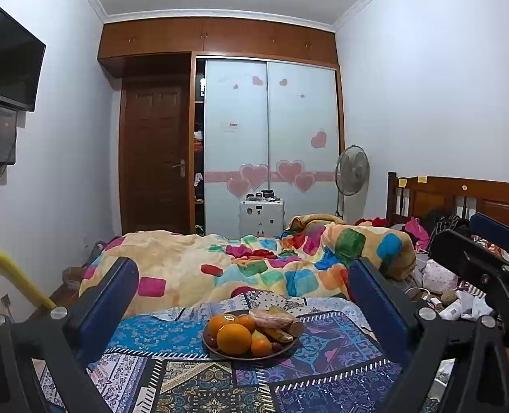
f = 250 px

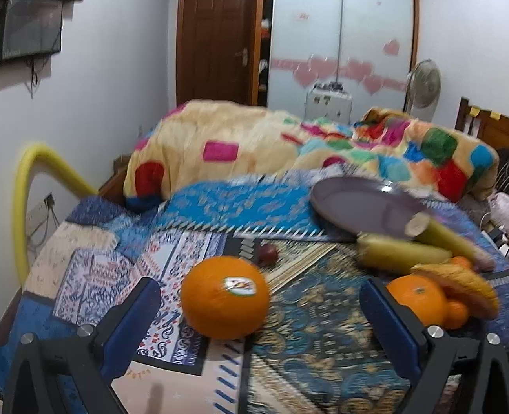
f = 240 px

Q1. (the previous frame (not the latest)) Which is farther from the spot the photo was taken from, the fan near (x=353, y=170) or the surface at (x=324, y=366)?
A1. The fan near (x=353, y=170), it's more distant.

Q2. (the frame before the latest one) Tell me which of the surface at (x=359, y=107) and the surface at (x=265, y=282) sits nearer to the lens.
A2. The surface at (x=265, y=282) is closest.

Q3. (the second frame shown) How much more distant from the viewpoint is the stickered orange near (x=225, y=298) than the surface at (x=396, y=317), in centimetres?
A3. My estimate is 7 centimetres.

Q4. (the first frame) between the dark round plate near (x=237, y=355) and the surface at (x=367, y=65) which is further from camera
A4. Looks like the surface at (x=367, y=65).

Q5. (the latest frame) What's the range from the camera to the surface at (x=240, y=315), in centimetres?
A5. I'd say 14 centimetres.

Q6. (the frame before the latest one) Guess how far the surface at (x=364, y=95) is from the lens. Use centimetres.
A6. Roughly 203 centimetres.

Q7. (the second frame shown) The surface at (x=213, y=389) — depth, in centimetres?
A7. About 12 centimetres.

